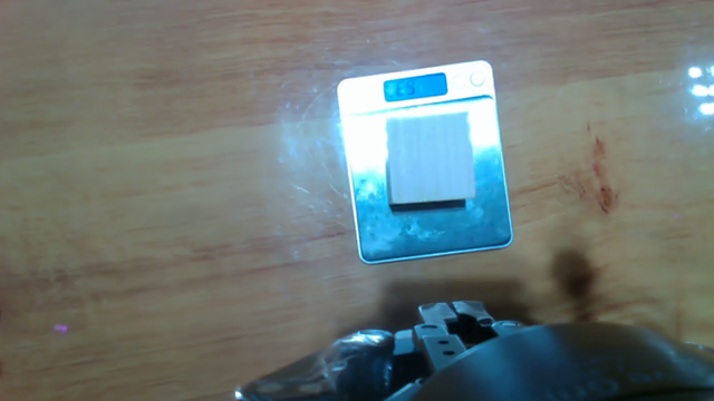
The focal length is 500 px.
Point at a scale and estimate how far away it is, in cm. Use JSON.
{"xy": [442, 222], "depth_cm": 34.0}
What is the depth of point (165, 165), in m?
0.36
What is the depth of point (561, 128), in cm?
35.2
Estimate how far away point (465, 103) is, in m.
0.34
